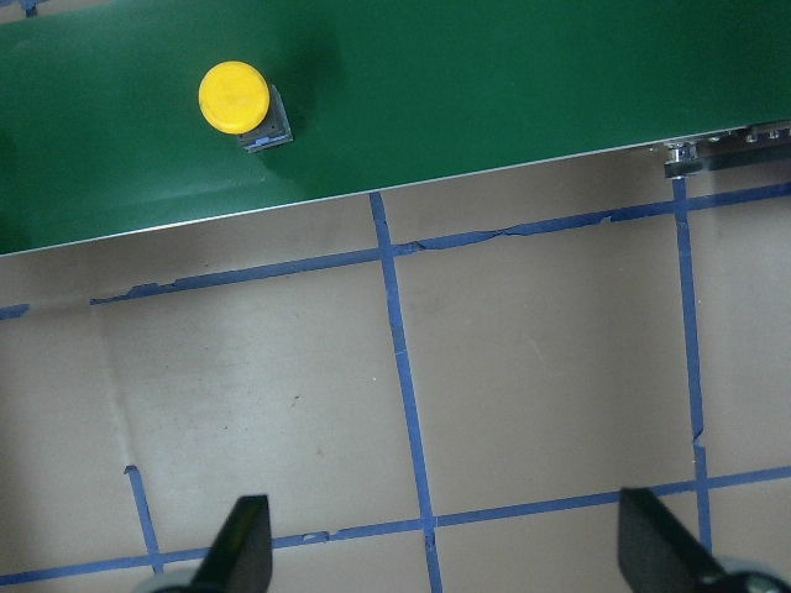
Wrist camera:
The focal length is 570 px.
The fingertips would draw level with the yellow button after a forward move of 0.19 metres.
The arm's lateral step to align the jaws with the yellow button is 0.11 metres to the left.
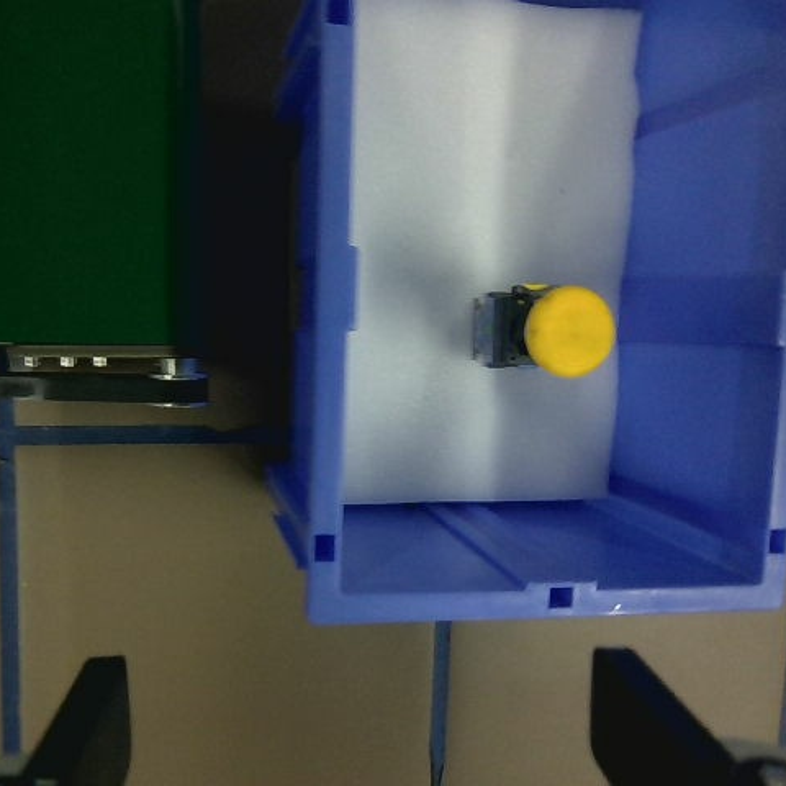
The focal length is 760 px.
The fingertips would draw level with the yellow button after a forward move of 0.16 metres.
The arm's lateral step to align the jaws with the yellow button is 0.10 metres to the right.
